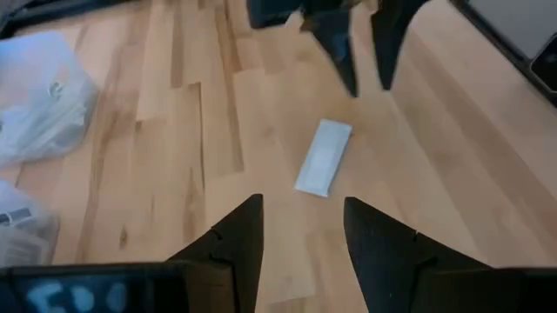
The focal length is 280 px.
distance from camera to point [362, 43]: 37.0 cm
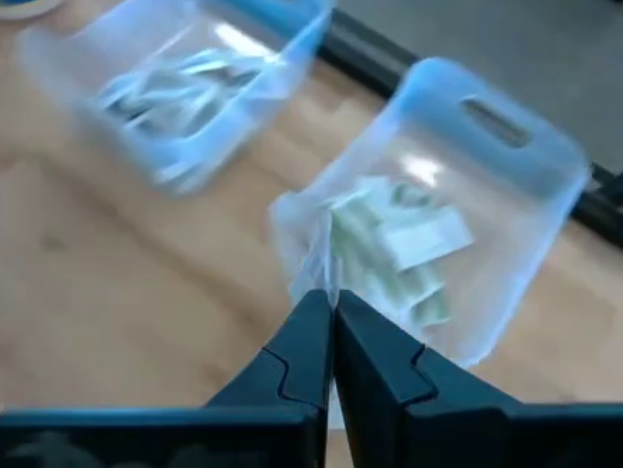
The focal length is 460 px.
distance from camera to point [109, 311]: 29.1 cm
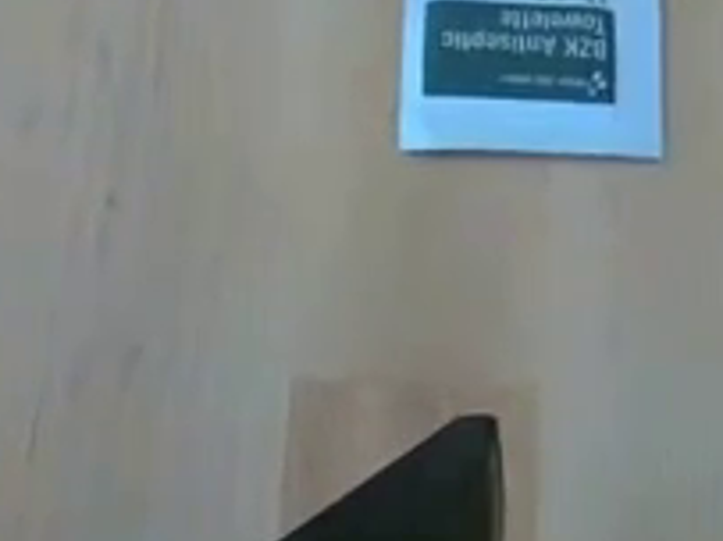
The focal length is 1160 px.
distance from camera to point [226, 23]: 22.9 cm
